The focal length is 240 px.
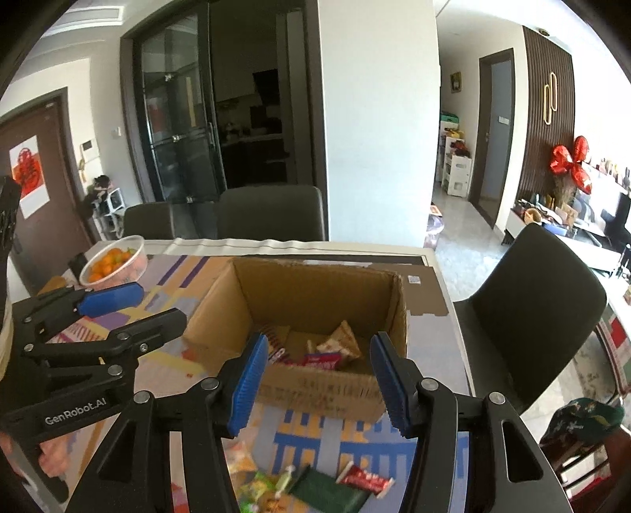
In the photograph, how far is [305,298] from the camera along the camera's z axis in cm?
34.9

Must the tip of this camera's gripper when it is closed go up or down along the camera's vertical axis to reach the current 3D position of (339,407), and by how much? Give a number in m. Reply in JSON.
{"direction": "down", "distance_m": 0.116}

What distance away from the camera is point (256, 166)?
3.199m

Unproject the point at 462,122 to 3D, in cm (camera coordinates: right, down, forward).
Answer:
(215.2, -224.8, 268.2)

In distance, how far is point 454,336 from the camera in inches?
14.93

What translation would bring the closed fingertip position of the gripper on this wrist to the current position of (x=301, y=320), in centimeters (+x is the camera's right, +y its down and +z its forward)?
(-2.9, 4.1, 25.5)

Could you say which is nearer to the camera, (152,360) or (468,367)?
(468,367)

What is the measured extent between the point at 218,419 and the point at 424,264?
0.575m

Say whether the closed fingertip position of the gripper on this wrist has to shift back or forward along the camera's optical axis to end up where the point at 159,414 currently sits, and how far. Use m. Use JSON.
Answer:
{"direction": "back", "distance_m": 0.070}

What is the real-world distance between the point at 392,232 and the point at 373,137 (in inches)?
22.83

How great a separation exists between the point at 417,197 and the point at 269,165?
251.8 cm

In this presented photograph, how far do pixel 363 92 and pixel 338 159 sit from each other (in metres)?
0.400

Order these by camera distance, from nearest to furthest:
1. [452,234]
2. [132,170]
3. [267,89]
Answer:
[132,170] → [452,234] → [267,89]

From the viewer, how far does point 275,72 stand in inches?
96.02

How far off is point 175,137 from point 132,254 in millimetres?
1305

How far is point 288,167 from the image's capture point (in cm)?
152.8

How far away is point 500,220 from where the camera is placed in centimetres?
202.0

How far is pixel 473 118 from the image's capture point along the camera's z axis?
91.18 inches

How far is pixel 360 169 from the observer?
1.221 meters

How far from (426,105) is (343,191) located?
0.681 metres

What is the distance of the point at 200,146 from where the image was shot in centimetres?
138.6

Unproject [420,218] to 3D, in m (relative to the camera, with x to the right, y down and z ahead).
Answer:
(0.604, -0.317, 1.331)

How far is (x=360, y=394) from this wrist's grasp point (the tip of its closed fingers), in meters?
0.117

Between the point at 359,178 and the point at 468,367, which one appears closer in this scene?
the point at 468,367

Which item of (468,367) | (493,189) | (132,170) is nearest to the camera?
(468,367)

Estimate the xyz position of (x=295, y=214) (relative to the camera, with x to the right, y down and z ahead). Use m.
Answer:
(-0.073, -0.179, 0.745)

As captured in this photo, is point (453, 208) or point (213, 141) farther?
point (453, 208)
